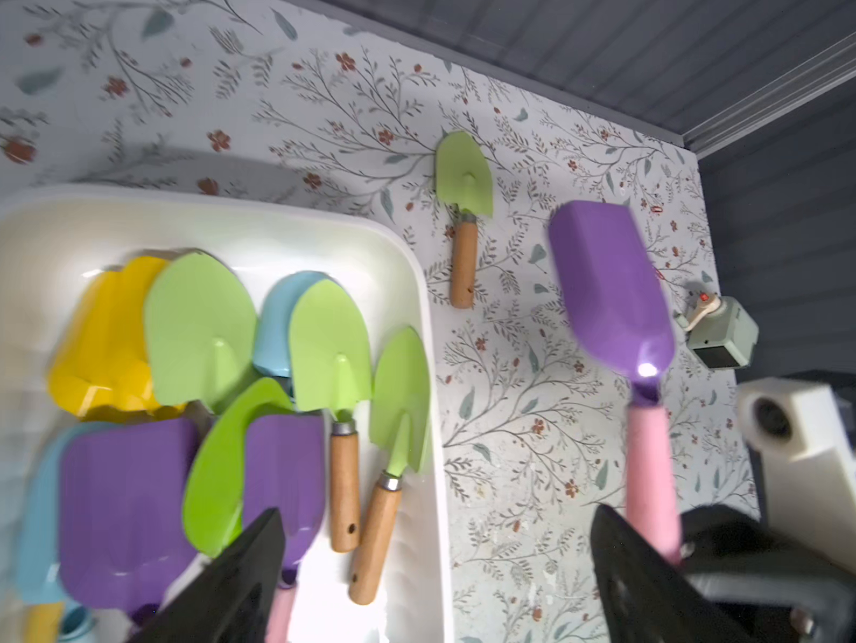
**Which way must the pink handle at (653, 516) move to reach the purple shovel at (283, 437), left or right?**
left

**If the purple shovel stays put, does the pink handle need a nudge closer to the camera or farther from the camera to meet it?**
farther

